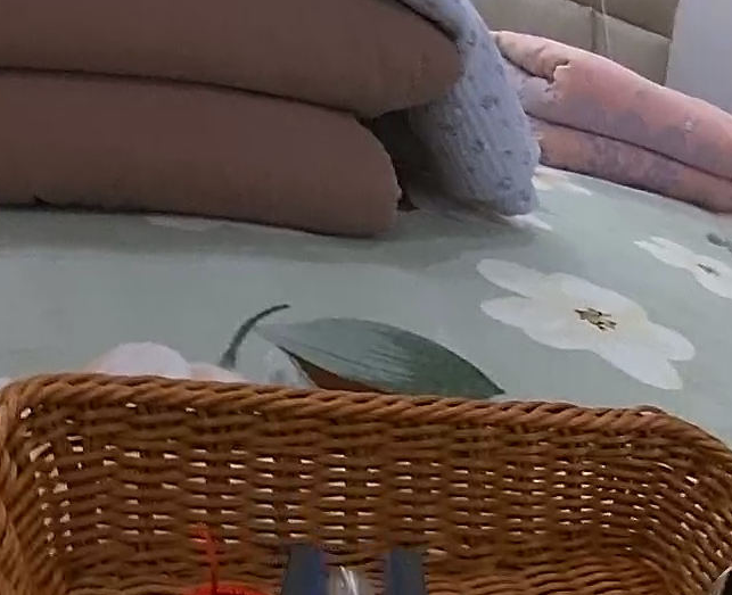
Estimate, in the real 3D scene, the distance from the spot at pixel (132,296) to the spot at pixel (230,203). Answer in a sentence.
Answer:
The Euclidean distance from the spot at pixel (132,296) to the spot at pixel (230,203) measures 15.9cm.
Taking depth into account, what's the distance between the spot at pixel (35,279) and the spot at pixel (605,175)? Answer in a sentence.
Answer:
Measured point to point, the spot at pixel (35,279) and the spot at pixel (605,175) are 109.2cm apart.
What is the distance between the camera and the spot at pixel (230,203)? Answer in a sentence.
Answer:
The distance from the camera to the spot at pixel (230,203) is 55.0cm.
